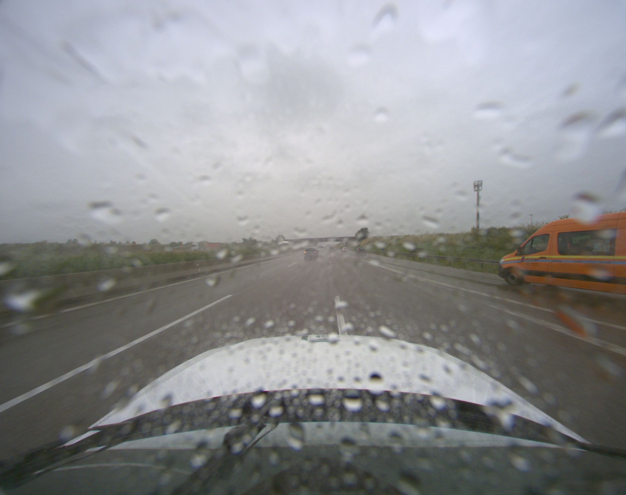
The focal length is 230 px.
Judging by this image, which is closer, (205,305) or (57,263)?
(205,305)

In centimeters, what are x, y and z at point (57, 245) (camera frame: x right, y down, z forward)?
(-4851, -12, 4377)

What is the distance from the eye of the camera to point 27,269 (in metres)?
6.65

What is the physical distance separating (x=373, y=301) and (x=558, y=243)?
7002 millimetres

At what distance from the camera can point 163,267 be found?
11.8 metres

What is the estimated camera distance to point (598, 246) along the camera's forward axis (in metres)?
7.59

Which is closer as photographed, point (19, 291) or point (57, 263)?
point (19, 291)

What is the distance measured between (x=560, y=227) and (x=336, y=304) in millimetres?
8335

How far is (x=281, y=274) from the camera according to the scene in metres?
13.5

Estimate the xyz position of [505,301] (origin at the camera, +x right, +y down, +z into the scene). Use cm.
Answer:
(507, 146, 631)

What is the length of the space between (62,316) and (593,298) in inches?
560

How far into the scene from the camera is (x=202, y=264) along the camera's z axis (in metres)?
15.4

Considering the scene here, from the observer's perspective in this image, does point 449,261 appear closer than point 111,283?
No

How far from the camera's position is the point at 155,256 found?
39.4ft

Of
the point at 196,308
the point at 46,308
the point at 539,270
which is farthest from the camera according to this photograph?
the point at 539,270

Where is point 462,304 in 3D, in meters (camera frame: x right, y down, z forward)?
(3.67, 1.45, 5.93)

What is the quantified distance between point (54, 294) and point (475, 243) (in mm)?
30177

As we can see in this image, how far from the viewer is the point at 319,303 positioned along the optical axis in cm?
628

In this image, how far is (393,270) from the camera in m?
14.7

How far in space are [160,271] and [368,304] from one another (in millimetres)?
10473

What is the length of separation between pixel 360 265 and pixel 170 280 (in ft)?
40.5

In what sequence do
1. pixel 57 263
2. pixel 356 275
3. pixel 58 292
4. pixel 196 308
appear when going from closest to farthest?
pixel 196 308
pixel 58 292
pixel 57 263
pixel 356 275

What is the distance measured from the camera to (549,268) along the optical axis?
8.24m
